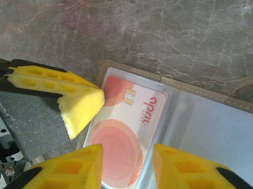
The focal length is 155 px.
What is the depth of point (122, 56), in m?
0.134
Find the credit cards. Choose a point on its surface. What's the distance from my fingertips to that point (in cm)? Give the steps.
Where the fingertips would meet: pixel (128, 150), depth ≈ 9.3 cm
Credit cards: pixel (130, 118), depth ≈ 11.9 cm
Ahead = object depth - fingertip depth = 11.9 - 9.3 = 2.6 cm
Right of the fingertips ≈ 0.2 cm
Down from the fingertips ≈ -1.6 cm
Total distance = √(ahead² + right² + down²) = √(2.6² + 0.2² + (-1.6)²) = 3.1 cm
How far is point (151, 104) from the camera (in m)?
0.110
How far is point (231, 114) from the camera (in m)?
0.085
